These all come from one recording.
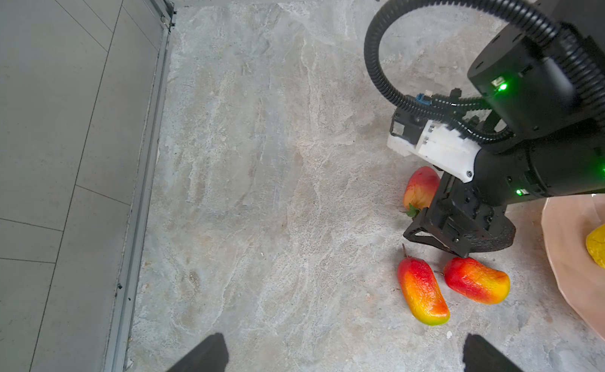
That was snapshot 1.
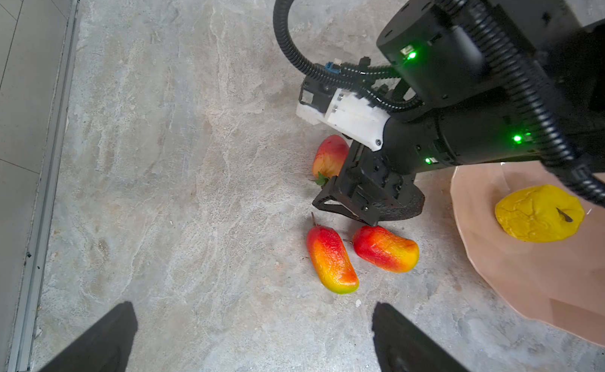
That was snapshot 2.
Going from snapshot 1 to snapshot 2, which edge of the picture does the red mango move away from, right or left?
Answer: right
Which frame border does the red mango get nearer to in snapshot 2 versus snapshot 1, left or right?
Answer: left
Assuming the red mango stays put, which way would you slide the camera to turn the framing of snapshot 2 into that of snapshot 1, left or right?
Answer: left
